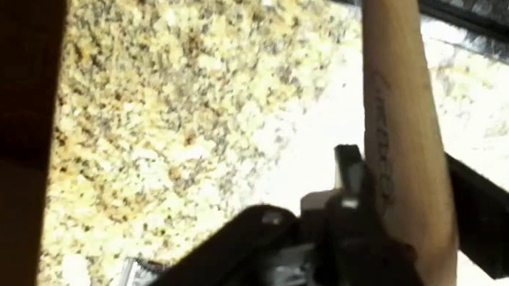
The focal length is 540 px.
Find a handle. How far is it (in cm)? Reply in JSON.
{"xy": [395, 63], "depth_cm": 14.8}
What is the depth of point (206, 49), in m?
0.442
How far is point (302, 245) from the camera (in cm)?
11.9
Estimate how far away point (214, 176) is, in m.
0.531
